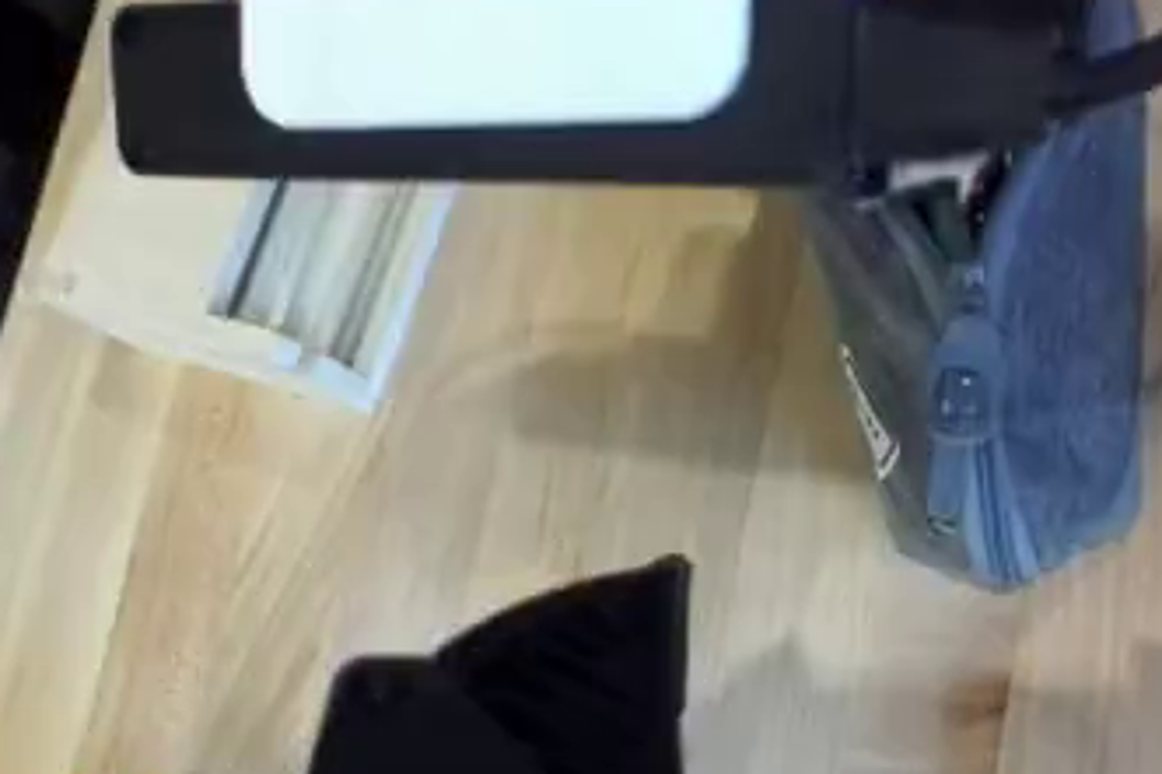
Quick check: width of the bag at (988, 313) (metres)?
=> About 0.089 metres.
